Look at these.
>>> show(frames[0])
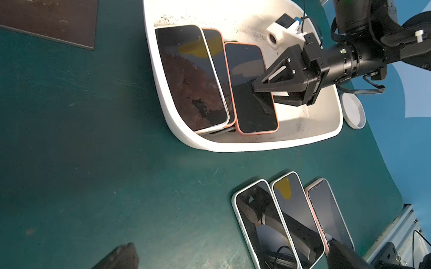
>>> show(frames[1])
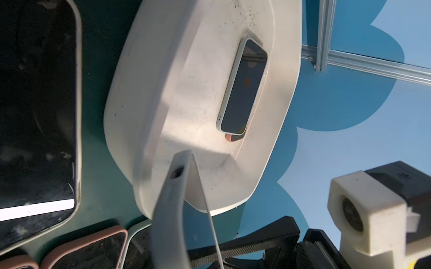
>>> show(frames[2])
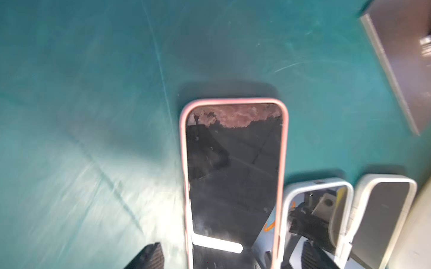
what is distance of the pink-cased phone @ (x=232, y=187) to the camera The pink-cased phone @ (x=232, y=187) sits about 6.0 in away.
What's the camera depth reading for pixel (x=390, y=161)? About 7.6 in.
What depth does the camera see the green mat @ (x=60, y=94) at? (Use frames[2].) 4.4 in from the camera.
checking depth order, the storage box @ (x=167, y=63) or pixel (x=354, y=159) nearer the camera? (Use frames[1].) The storage box @ (x=167, y=63).
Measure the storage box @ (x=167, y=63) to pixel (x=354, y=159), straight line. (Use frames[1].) I get 29.5 in.
